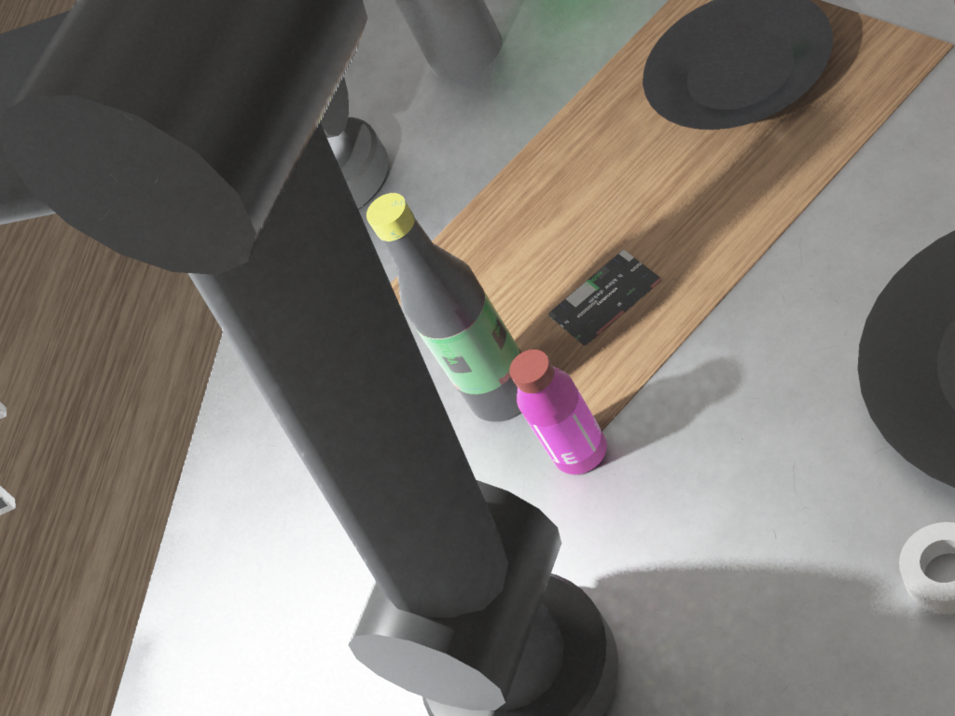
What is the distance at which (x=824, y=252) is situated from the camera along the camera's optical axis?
1.227 meters

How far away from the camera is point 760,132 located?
4.354 feet

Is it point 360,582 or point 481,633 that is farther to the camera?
point 360,582

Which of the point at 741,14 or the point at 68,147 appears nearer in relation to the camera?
the point at 68,147

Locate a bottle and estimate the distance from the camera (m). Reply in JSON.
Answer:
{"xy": [449, 311], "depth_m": 1.145}

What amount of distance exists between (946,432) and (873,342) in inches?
3.67

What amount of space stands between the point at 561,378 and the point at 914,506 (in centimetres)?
26.3

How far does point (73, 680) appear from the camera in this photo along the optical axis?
219.9 cm

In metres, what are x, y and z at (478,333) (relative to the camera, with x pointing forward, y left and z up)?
(1.172, -0.001, 0.019)

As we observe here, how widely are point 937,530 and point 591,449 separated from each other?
10.50 inches

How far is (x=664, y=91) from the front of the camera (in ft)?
4.537

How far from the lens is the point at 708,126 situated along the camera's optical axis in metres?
1.330

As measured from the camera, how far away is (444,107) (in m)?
1.510

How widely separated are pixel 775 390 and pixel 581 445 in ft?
0.501

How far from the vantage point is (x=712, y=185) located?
4.306ft

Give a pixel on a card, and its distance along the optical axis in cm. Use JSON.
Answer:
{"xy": [604, 297], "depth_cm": 128.3}

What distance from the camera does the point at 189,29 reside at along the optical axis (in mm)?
568

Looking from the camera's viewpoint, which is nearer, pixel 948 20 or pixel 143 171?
pixel 143 171

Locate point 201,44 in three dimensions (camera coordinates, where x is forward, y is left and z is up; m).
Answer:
(0.569, 0.101, 0.116)
